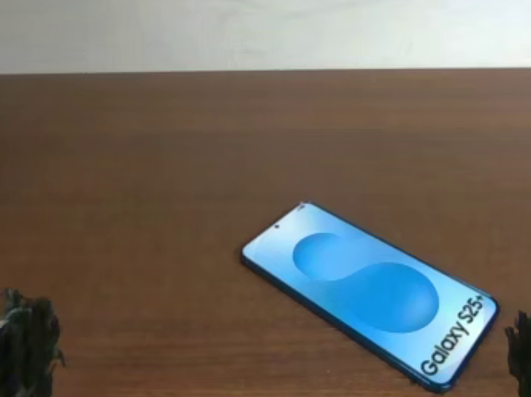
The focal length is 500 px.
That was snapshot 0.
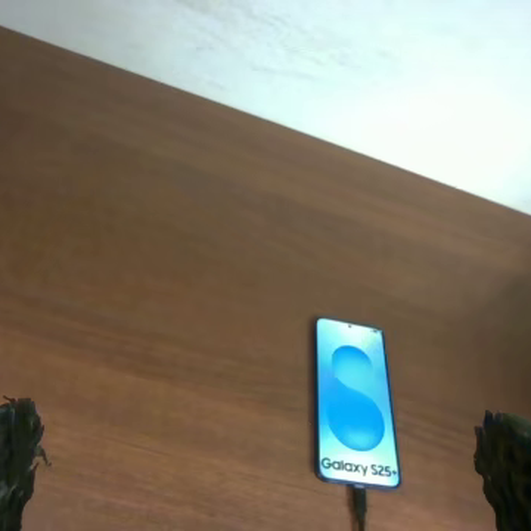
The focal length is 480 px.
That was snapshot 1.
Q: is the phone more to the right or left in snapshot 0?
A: right
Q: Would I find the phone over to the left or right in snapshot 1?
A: right
